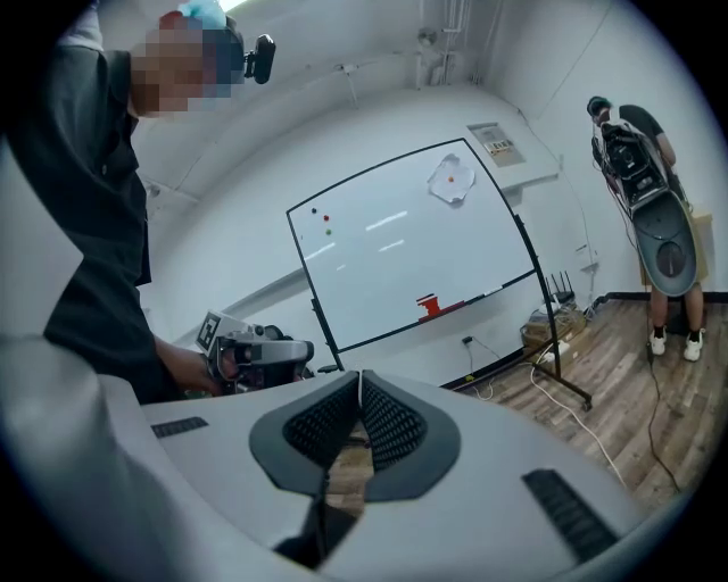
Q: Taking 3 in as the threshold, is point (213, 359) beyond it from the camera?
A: yes
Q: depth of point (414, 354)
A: about 136.2 cm
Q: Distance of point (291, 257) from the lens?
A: about 136.6 cm
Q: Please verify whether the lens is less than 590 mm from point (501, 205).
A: no
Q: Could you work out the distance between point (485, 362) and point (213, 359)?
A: about 175.8 cm
